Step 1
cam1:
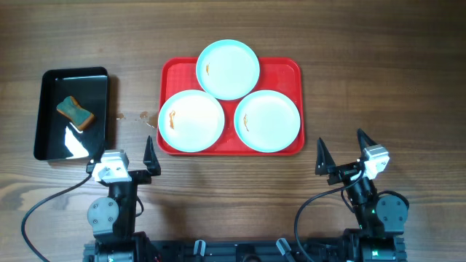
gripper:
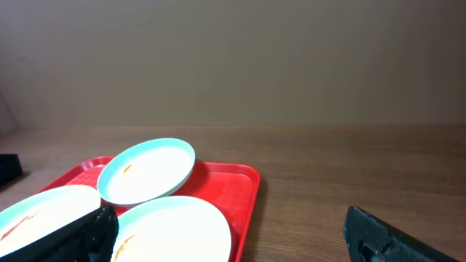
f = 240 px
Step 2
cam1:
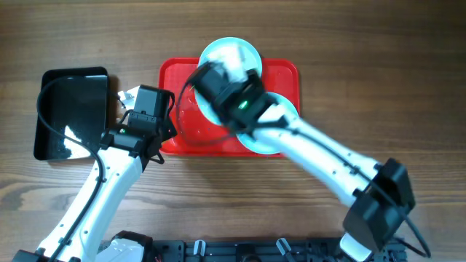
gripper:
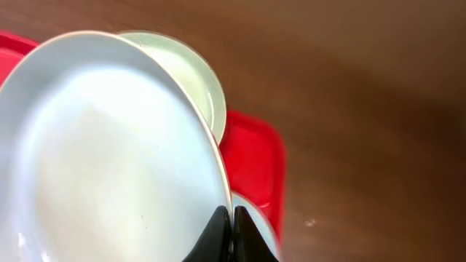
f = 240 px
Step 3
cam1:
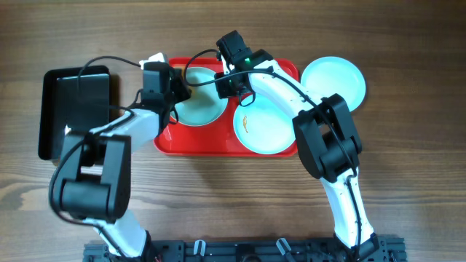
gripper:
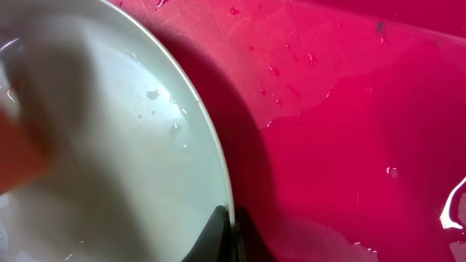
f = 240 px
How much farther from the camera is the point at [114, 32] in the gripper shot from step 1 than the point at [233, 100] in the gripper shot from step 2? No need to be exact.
251 millimeters.
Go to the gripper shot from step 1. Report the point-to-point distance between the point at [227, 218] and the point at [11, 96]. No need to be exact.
942 millimeters.
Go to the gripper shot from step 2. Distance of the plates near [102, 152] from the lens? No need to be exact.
141 millimeters.
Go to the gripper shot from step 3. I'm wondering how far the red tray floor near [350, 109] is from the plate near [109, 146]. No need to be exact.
107 millimeters.
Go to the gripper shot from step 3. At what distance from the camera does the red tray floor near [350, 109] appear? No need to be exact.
86 millimeters.
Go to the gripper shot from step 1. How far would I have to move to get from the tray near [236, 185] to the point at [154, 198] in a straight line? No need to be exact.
134 millimeters.
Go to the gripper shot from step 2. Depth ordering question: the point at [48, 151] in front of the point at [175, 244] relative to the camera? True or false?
False.
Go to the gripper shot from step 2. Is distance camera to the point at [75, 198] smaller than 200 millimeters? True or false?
True.
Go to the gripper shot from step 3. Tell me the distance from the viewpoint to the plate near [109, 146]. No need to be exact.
114 millimeters.
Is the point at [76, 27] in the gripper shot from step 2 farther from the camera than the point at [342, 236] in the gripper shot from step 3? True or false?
True.
